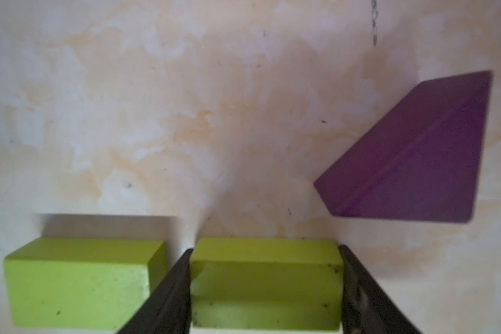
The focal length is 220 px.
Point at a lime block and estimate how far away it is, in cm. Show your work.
Position in the image: (266, 288)
Endpoints: (190, 282), (343, 286)
Apparent size = √((343 − 190)² + (286 − 282)²) = 153 px
True size ≈ 5.8 cm
Depth = focal length × true size / apparent size = 220 × 5.8 / 153 = 8.3 cm
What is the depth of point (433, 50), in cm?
8.3
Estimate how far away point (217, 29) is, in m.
0.085
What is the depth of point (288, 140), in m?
0.089
